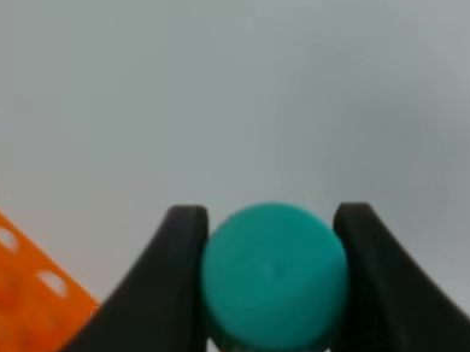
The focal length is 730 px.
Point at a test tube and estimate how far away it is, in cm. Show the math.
Pixel: (275, 277)
Opposite edges: (201, 283), (348, 283)
Apparent span = 348 - 201 = 147 px
Physical span ~ 2.0 cm
Distance = focal length * physical span / apparent span = 730 * 2.0 / 147 = 9.9 cm
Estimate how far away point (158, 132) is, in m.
0.455
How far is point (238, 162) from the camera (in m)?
0.450
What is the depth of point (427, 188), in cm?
45.6
